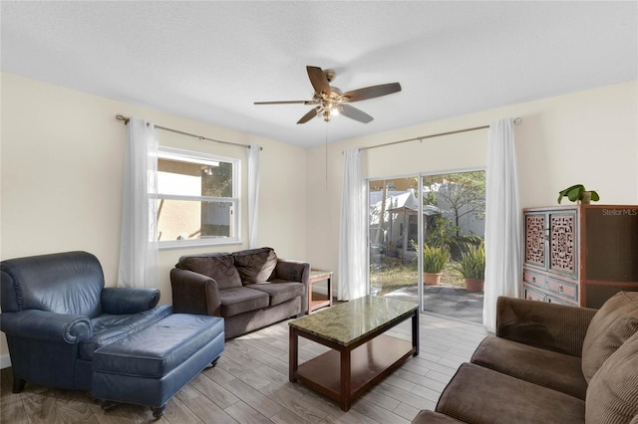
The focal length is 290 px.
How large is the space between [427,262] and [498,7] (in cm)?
305

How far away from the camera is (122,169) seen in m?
3.24

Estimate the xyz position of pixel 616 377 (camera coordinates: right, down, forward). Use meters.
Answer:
(1.10, 0.61, 1.06)

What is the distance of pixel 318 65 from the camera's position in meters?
2.42

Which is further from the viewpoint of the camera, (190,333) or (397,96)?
(397,96)

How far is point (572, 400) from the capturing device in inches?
52.9

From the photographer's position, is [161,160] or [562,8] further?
[161,160]

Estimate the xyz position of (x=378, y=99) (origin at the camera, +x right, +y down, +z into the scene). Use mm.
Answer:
(652, -1244, 3139)

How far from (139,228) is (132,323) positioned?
1.21 metres

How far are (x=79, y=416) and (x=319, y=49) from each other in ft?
10.1

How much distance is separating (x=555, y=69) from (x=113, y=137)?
4446 millimetres

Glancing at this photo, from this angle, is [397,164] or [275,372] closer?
[275,372]

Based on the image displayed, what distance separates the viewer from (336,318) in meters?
2.46

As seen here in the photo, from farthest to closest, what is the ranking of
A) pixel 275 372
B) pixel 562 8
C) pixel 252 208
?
pixel 252 208 → pixel 275 372 → pixel 562 8

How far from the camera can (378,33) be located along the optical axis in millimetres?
2023

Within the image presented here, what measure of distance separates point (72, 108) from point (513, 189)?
475 centimetres

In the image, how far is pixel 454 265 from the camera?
3.91 meters

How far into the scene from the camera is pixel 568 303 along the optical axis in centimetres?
245

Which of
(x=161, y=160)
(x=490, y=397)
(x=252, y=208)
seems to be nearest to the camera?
(x=490, y=397)

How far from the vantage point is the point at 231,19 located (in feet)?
6.21

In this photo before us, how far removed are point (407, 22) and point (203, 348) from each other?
2.84 m

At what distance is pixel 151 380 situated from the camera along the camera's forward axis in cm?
185

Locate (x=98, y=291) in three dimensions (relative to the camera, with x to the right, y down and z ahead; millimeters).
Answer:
(-2080, 747, 2689)
